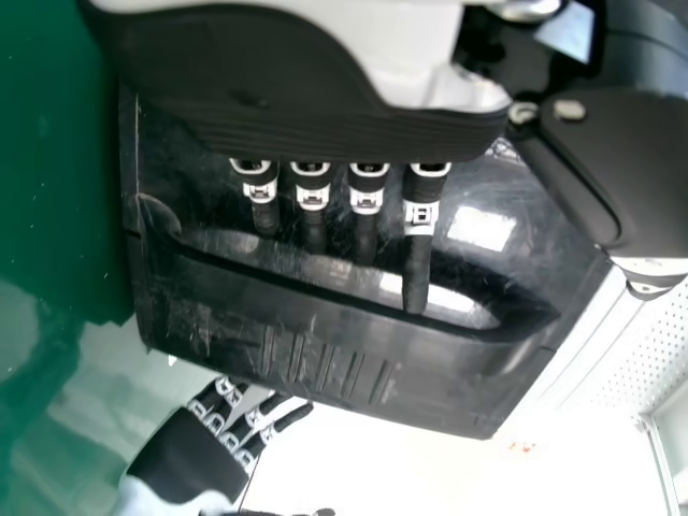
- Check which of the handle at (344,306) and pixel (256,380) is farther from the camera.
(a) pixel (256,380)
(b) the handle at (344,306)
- a
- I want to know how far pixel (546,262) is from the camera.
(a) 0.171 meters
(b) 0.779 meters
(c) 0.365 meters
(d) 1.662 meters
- a
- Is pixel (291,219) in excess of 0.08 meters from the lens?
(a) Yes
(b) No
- a
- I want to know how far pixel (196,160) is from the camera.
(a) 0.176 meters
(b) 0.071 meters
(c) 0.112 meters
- a
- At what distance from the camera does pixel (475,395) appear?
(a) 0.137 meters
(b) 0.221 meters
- b
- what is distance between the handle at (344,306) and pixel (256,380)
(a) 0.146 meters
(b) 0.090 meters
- b
